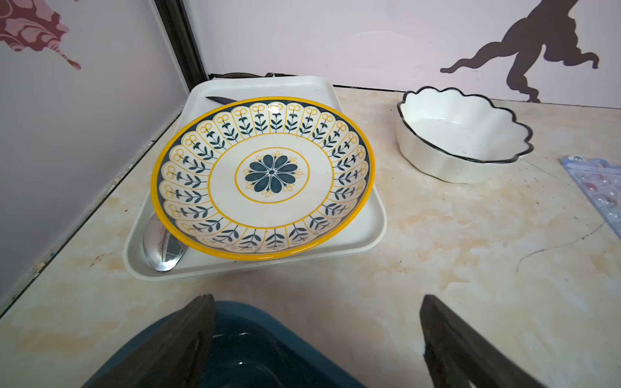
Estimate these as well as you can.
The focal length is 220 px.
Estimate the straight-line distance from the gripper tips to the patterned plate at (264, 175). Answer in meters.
roughly 0.153 m

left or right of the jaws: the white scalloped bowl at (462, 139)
right

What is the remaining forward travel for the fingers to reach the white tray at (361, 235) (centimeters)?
roughly 8.8 cm

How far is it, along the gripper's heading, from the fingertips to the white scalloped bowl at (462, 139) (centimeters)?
roughly 21.5 cm

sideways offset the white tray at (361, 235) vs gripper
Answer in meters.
right by 0.043 m

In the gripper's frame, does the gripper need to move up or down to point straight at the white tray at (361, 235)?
down

